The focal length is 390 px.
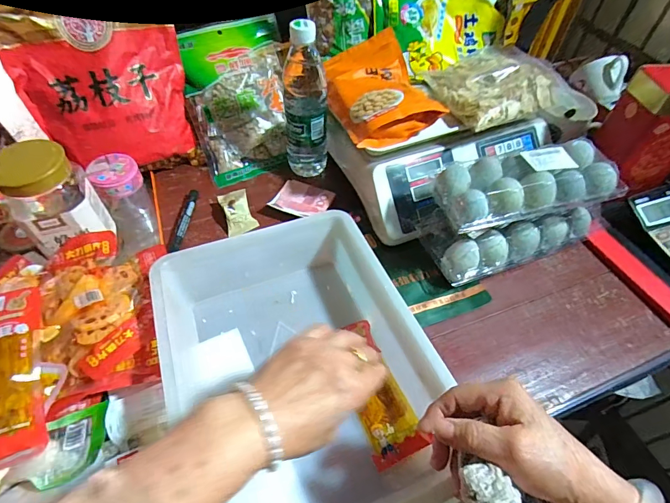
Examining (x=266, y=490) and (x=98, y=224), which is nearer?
(x=266, y=490)

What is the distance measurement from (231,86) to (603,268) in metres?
0.642

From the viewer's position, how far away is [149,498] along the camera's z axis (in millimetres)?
212

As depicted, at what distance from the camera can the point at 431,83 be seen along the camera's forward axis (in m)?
0.637

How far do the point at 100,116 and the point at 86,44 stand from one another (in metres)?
0.095

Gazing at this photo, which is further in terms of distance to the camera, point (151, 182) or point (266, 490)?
point (151, 182)

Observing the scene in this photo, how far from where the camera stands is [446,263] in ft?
1.657

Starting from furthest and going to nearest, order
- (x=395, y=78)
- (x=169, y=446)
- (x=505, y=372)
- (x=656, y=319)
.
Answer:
1. (x=395, y=78)
2. (x=656, y=319)
3. (x=505, y=372)
4. (x=169, y=446)

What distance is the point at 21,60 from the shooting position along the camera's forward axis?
0.534m

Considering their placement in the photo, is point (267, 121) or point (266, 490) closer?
point (266, 490)

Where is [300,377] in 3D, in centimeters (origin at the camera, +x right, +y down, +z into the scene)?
(-2.5, 9.1, 28.4)

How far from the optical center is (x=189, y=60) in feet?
2.162

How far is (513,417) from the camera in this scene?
0.273 m

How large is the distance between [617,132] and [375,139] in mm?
377

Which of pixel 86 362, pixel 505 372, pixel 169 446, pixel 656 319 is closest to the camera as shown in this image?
pixel 169 446

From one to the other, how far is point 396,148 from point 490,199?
0.526ft

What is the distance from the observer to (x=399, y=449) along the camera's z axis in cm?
37.8

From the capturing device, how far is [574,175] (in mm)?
484

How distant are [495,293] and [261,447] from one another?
0.386m

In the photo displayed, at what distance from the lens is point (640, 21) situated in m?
0.878

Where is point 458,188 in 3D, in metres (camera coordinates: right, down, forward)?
(0.152, -0.078, 0.483)

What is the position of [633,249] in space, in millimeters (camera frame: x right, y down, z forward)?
(436, -4, 571)

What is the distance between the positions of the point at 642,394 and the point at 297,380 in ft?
3.166
